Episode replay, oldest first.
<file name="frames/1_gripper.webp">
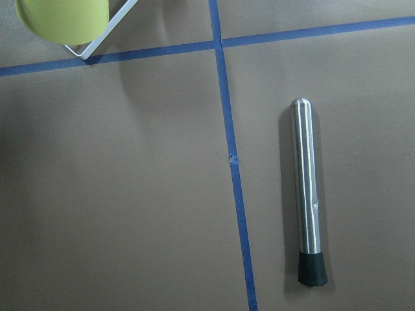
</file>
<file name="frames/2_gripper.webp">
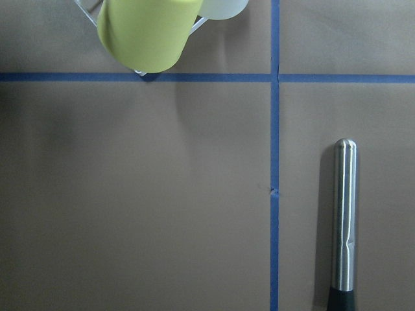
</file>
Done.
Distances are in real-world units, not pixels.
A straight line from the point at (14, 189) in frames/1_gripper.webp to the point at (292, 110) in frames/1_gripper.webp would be 331 mm long.
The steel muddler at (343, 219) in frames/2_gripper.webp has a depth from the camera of 348 mm.
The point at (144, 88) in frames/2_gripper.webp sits 347 mm from the camera.
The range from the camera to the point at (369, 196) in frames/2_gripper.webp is 363 mm.
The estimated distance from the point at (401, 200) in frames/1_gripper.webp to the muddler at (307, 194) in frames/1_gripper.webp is 119 mm.
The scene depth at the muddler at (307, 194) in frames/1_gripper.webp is 339 mm.
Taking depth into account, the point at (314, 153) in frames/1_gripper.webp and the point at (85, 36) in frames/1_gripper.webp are 260 mm apart.
